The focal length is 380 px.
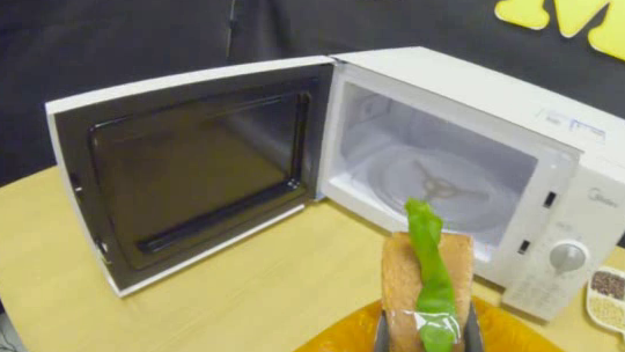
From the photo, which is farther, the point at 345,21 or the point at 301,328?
the point at 345,21

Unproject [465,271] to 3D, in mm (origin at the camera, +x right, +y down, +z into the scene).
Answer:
(54, 41, 123)

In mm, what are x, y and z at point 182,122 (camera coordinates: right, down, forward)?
(-142, -61, 377)

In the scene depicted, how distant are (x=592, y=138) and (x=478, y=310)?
37.2cm

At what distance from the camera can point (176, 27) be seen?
0.902 meters

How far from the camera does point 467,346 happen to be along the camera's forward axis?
99 mm

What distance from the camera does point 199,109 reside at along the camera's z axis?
15.22 inches

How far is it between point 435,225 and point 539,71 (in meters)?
0.712

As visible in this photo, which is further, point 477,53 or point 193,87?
point 477,53

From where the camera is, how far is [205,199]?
45.2 centimetres

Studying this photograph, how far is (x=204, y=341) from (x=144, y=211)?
169mm

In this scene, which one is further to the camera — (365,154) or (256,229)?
(365,154)

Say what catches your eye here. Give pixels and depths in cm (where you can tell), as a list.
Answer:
- glass turntable (434,178)
- door (192,167): 41.7 cm
- sandwich (425,299): 11.7 cm

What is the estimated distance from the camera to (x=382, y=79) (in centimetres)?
46.0

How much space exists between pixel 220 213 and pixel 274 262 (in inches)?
3.98

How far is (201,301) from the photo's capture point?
410 mm

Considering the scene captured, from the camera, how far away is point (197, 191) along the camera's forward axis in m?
0.437

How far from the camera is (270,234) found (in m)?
0.534
